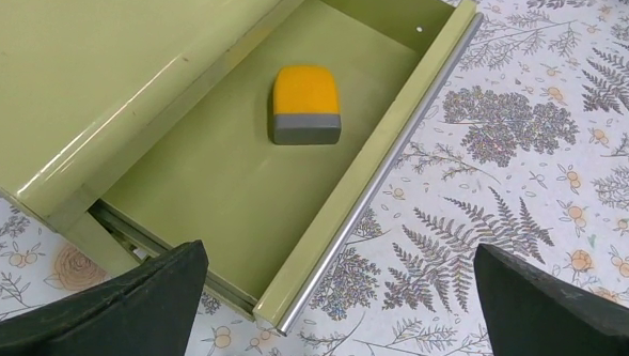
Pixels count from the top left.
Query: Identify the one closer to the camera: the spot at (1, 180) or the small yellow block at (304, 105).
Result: the spot at (1, 180)
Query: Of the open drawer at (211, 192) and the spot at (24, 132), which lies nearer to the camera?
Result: the spot at (24, 132)
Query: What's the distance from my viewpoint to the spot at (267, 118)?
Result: about 31.6 cm
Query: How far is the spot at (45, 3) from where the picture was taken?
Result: about 21.3 cm
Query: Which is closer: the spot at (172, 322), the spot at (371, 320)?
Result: the spot at (172, 322)
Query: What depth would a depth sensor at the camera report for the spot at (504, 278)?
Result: about 11.8 cm
